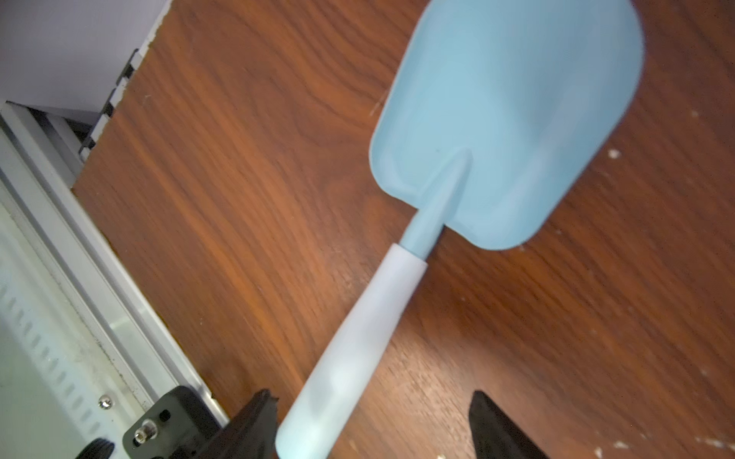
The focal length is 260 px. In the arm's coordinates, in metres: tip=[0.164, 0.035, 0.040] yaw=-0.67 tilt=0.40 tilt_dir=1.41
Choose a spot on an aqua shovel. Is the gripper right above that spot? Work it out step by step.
Aqua shovel: at (489, 131)
Going straight down, the gripper lands at: (376, 368)
Offset right in the image ≈ 0.044 m
Offset up in the image ≈ 0.094 m
Image right, in the arm's axes = (cos(yaw), sin(yaw)) = (cos(-0.67), sin(-0.67)) = (0.784, -0.621)
Image up, in the arm's axes = (-sin(yaw), cos(yaw)) = (0.621, 0.784)
Move = offset right · image right + offset up · image up = 0.044 · (0.784, -0.621) + 0.094 · (0.621, 0.784) = (0.093, 0.046) m
Target = tip + move = (0.164, 0.035) + (0.093, 0.046) = (0.257, 0.081) m
Length of the move = √(0.093² + 0.046²) = 0.104 m
Lined up (within 0.02 m)? 0.104 ≥ 0.02, so no
